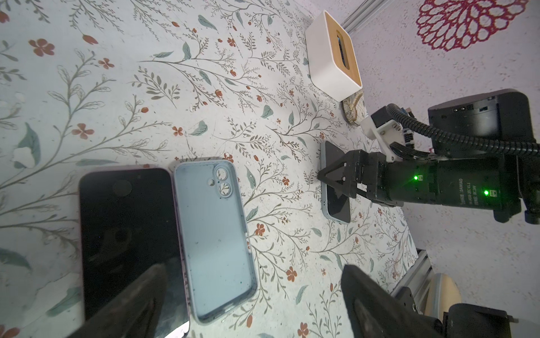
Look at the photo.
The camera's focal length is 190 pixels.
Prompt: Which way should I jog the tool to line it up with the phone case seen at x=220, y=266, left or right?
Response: With respect to the fingers, the phone case seen at x=220, y=266 is located on the left.

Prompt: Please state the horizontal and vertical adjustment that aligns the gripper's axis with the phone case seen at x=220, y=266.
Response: The sideways and vertical offset from the gripper's axis to the phone case seen at x=220, y=266 is 3.5 cm left and 9.5 cm down.

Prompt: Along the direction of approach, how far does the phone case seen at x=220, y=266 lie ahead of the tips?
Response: The remaining forward travel before the fingers are even with the phone case seen at x=220, y=266 is 7.8 cm.

